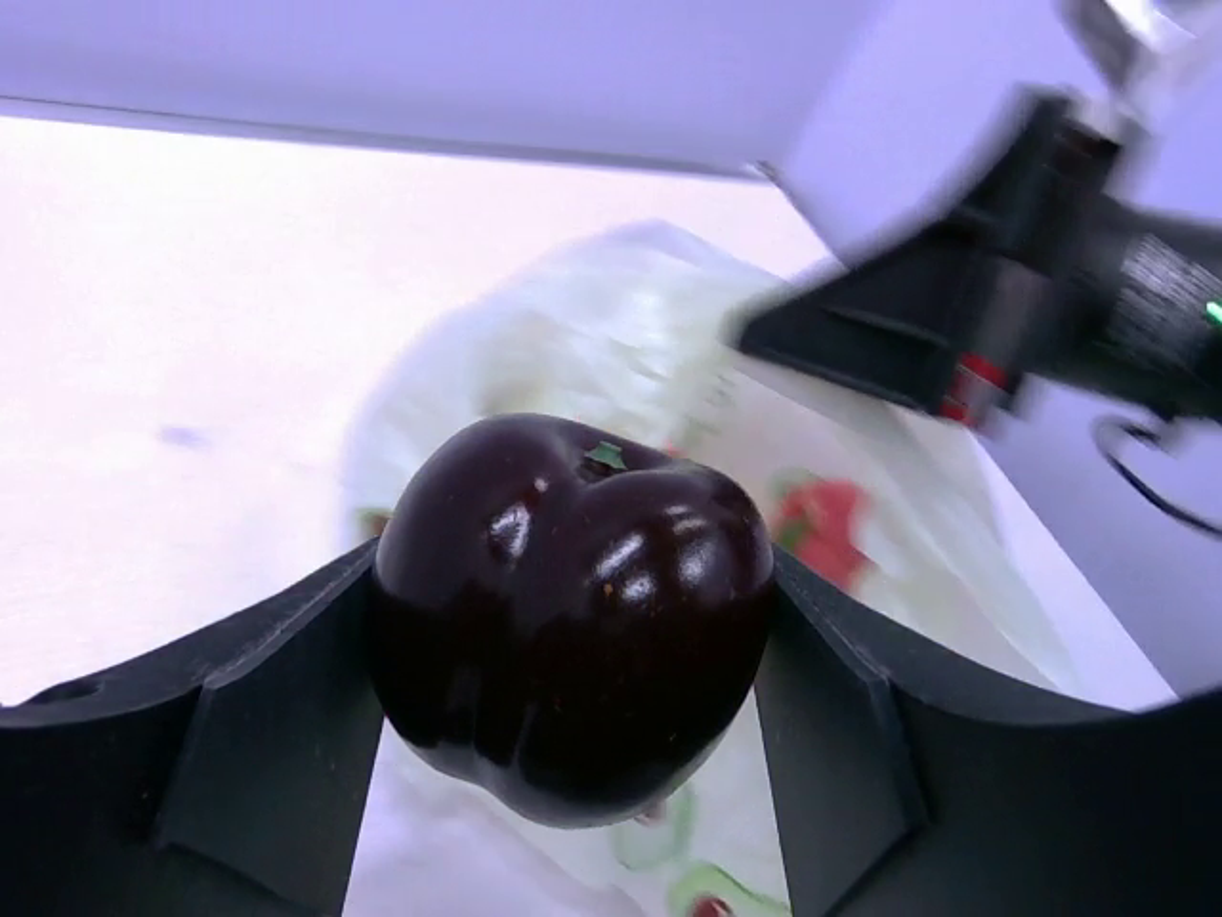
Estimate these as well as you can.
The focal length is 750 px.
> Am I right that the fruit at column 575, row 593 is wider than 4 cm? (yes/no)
yes
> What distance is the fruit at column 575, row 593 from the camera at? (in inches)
3.8
